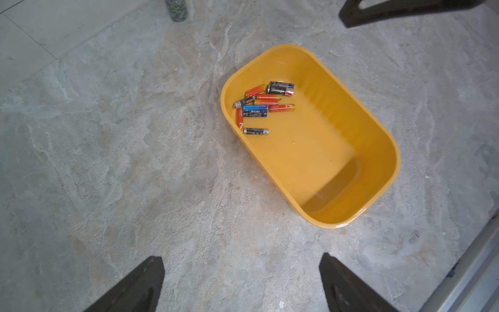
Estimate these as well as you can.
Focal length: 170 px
(1) For a straight-on approach to the dark battery @ (278,83), what lateral and vertical repositioning does the gripper need first? In centimetres, please. Roughly is fine.
Solution: You'd go 6 cm right and 6 cm up.
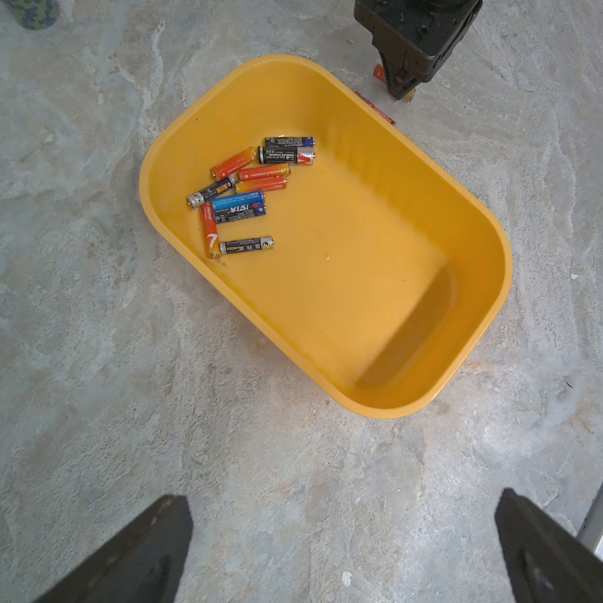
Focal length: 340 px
(2) For a straight-on approach to the dark battery @ (300,156), what lateral and vertical repositioning does the gripper need first? In centimetres, please. Roughly is fine.
Solution: You'd go 4 cm left and 7 cm up.
